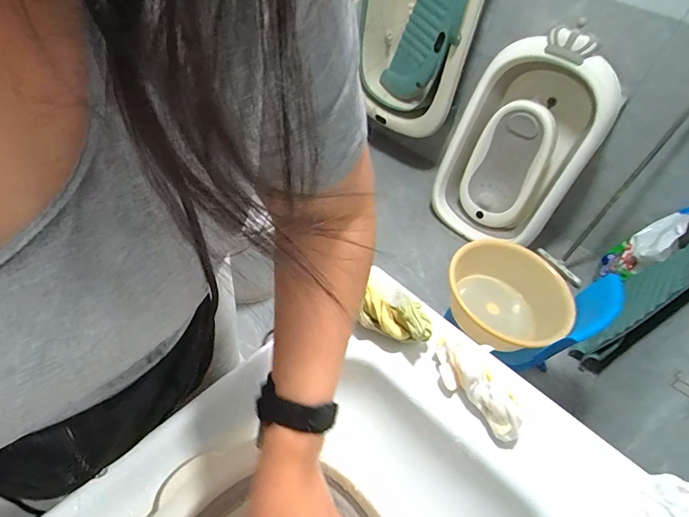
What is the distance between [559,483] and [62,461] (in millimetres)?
474

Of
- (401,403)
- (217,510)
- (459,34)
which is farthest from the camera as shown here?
(459,34)

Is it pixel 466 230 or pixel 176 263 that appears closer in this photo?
pixel 176 263

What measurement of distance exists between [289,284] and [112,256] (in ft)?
0.459

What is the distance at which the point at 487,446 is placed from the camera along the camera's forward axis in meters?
0.438

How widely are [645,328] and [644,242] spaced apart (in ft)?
1.484

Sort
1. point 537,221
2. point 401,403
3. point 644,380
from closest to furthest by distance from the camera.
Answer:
1. point 401,403
2. point 644,380
3. point 537,221

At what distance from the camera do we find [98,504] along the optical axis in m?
0.370

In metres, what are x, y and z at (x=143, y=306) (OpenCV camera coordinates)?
(-0.111, 0.027, 0.220)

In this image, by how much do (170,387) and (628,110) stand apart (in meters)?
1.636

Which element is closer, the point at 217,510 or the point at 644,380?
the point at 217,510

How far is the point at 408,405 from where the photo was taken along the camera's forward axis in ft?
1.548

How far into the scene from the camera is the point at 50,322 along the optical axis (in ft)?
0.650

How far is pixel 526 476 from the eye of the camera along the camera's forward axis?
417mm

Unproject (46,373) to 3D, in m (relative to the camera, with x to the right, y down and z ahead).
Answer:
(-0.152, 0.059, 0.203)

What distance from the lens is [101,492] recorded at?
37.6 cm

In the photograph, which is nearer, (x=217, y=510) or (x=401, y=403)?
(x=217, y=510)

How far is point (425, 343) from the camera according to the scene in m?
0.501

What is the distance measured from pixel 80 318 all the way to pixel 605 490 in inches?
19.59

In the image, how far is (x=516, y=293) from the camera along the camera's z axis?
46.74 inches

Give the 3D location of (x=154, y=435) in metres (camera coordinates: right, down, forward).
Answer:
(-0.198, 0.184, 0.414)

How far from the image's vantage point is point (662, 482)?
401 millimetres

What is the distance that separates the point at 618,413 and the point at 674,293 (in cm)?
38.4
